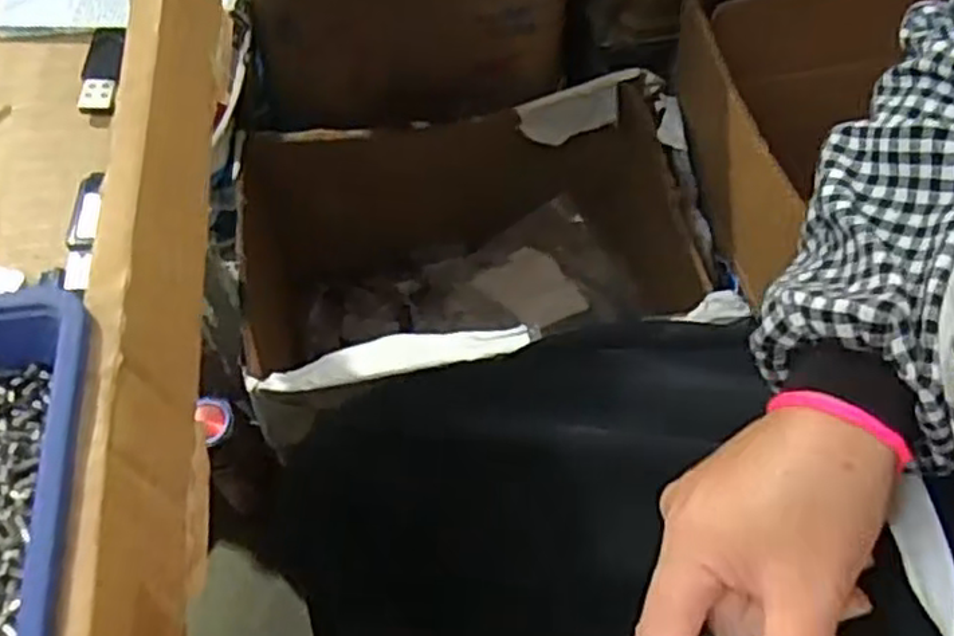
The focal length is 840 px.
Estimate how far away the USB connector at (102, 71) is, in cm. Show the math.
Endpoints: (107, 28), (94, 114)
True span ≈ 3.5 cm
Span in pixels = √((107 − 94)² + (114 − 28)²) = 87 px
Depth = focal length × true span ÷ span in pixels = 840 × 3.5 ÷ 87 = 33.8 cm
